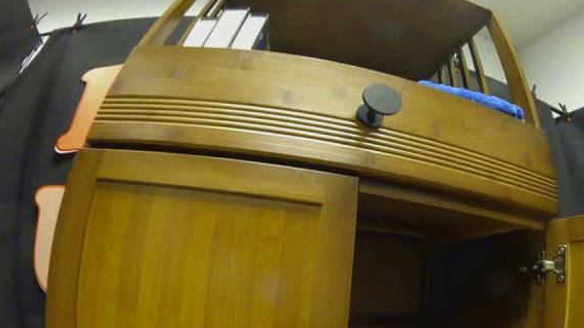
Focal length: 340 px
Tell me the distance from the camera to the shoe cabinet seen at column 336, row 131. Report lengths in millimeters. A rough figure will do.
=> 331 mm
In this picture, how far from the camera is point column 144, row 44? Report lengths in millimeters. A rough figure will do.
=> 386 mm
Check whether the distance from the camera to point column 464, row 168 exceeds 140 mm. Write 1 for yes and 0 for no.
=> 1
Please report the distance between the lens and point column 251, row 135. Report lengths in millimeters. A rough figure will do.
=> 317 mm
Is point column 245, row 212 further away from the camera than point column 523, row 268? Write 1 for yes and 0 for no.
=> 0
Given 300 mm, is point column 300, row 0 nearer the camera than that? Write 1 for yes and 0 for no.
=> 0
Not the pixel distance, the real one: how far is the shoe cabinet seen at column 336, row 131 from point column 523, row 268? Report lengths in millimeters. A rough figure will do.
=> 316 mm
